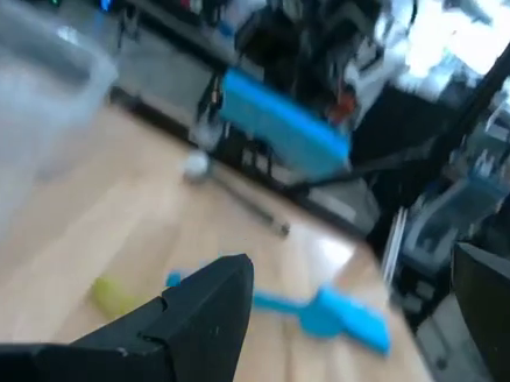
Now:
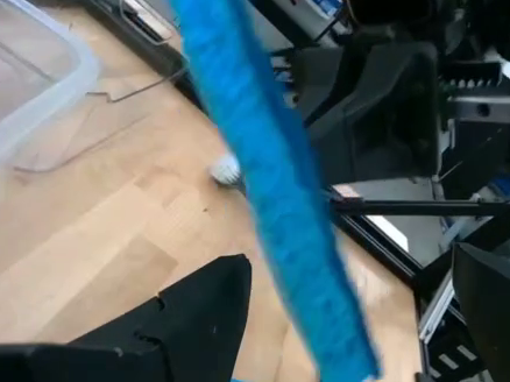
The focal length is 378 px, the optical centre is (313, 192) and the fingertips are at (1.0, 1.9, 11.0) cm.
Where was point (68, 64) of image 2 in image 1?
[81, 78]
